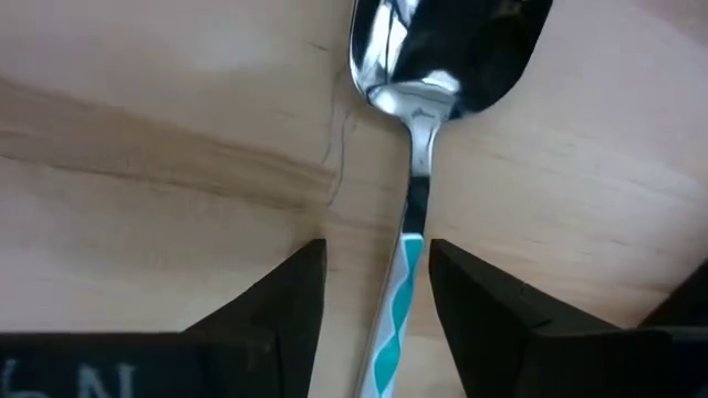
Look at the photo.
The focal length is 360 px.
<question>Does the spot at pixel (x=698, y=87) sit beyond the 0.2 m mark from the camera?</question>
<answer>No.</answer>
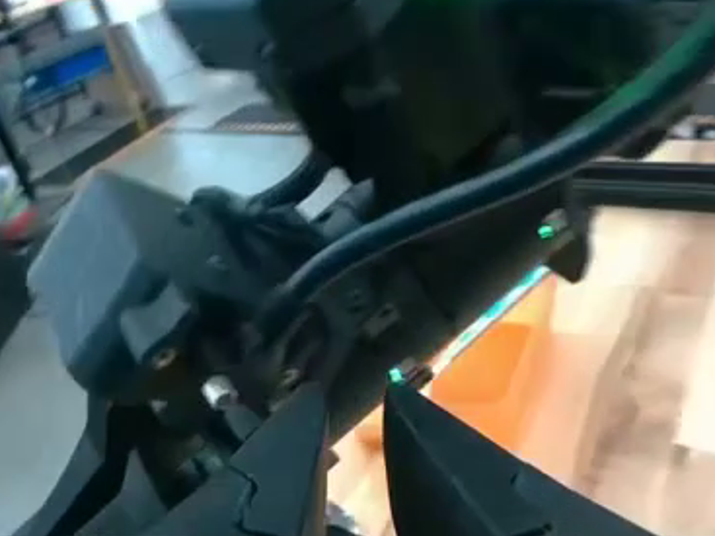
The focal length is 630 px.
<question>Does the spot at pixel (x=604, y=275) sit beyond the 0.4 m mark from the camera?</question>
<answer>Yes.</answer>
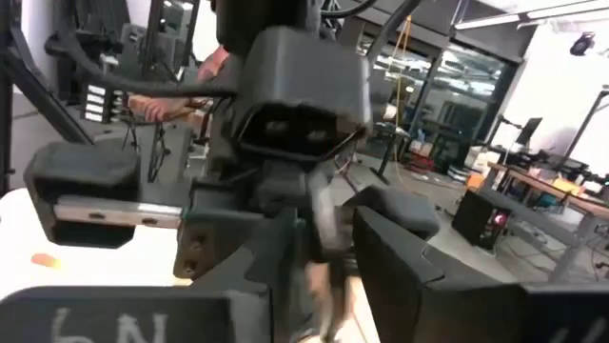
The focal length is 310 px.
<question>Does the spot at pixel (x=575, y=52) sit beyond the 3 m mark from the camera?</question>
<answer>Yes.</answer>
